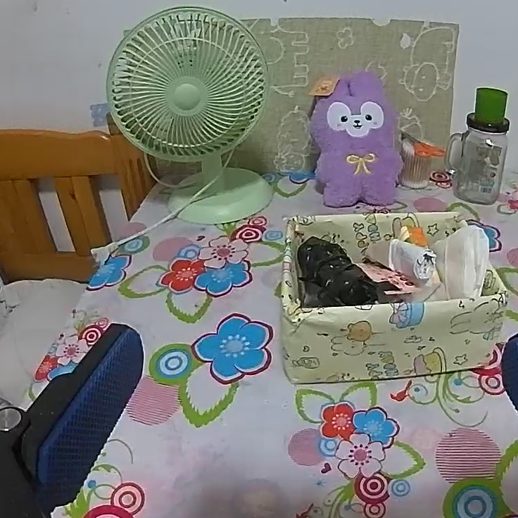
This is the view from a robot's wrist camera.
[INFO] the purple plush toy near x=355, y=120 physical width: 0.128 metres.
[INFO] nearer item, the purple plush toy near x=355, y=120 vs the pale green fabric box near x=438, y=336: The pale green fabric box.
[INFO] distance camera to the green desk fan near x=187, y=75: 0.506 metres.
